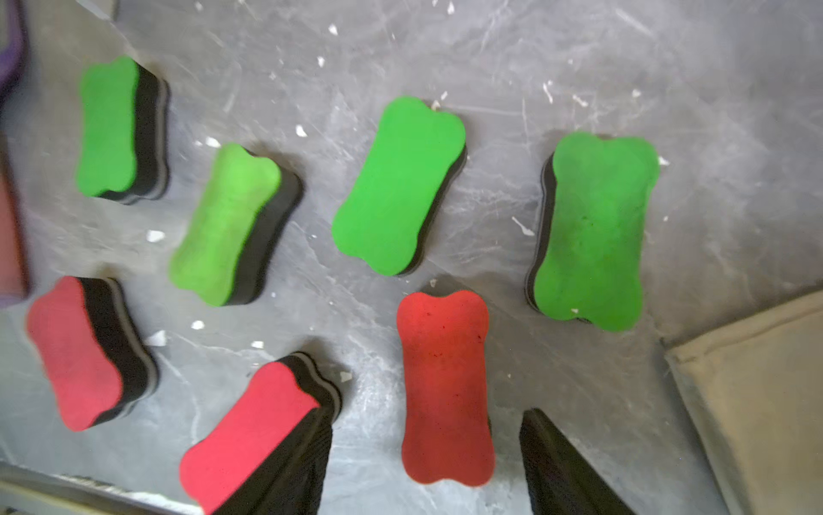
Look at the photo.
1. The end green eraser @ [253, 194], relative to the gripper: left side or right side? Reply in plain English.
Pretty sure it's left.
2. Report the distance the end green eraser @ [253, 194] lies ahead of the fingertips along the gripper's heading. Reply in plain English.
0.071 m forward.
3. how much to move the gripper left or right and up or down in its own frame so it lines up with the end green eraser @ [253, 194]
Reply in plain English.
You'd move 0.080 m to the left and 0.053 m up.
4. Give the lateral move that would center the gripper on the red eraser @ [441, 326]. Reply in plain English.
0.008 m to the right, approximately.
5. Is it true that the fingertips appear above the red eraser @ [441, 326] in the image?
Nope.
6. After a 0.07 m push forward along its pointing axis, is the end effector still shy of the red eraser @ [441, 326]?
Nope.
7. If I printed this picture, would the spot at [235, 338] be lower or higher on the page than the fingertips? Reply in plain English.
The spot at [235, 338] is higher in the picture.
